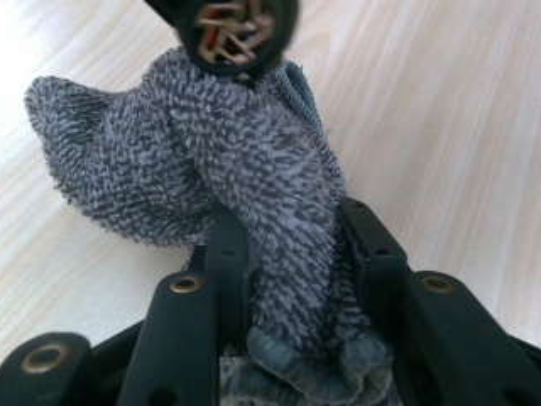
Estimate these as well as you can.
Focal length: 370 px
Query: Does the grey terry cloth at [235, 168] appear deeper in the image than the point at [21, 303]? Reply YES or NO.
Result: NO.
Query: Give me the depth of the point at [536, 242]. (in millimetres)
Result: It's 181 mm away.
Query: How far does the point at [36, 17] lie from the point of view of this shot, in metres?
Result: Roughly 0.197 m from the viewpoint.
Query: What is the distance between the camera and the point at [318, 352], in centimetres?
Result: It's roughly 7.6 cm from the lens.
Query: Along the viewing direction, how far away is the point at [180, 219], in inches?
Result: It's about 3.9 in away.
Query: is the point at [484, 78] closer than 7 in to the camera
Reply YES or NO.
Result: NO.
